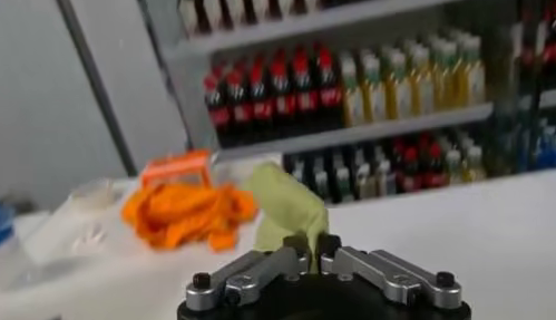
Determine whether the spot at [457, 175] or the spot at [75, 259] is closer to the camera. The spot at [75, 259].
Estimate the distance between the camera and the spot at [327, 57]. 109.7 cm.
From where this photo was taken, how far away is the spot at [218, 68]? 122.6 cm.
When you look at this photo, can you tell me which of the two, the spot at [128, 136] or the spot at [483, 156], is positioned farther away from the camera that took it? The spot at [128, 136].
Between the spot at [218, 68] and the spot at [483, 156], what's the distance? 91.4 cm.
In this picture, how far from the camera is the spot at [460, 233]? 54.7 cm.
